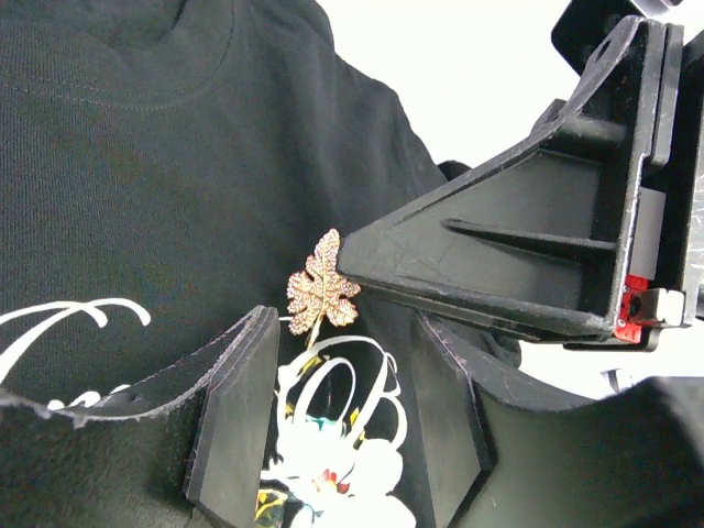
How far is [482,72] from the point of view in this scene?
0.33m

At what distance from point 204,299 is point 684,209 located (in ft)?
0.47

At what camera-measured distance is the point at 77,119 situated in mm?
133

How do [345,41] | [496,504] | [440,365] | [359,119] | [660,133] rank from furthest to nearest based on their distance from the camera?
[345,41], [359,119], [660,133], [440,365], [496,504]

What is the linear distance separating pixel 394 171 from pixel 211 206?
0.14m

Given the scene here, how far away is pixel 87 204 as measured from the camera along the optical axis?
0.409 ft

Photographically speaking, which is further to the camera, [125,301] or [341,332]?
[341,332]

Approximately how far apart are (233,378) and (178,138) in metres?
0.11

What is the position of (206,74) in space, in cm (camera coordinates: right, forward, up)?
(-6.2, 18.2, 8.2)

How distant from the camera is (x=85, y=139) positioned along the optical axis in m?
0.13

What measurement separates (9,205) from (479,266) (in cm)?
12.6

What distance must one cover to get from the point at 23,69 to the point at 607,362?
494mm

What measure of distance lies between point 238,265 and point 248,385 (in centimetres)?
6.6

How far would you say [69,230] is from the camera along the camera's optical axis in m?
0.12

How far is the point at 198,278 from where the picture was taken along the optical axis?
141 millimetres

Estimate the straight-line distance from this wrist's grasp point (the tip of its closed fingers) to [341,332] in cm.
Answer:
2.8

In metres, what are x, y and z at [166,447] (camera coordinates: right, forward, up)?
(-0.024, 0.054, -0.023)

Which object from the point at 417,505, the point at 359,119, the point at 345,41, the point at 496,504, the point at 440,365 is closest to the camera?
the point at 496,504

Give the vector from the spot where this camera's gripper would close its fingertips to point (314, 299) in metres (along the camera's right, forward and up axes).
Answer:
(-0.012, 0.022, 0.005)

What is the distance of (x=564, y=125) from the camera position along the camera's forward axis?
0.12 meters

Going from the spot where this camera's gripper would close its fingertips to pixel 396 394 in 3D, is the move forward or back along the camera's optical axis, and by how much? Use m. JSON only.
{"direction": "forward", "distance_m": 0.034}

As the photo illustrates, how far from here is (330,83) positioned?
25.6 cm

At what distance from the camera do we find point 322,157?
0.22 m

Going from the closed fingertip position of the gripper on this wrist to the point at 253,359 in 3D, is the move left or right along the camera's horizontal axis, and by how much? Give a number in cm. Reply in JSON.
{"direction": "left", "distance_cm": 2.0}

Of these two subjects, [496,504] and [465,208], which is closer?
[496,504]

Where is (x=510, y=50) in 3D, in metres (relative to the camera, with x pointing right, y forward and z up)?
(0.116, 0.314, 0.158)
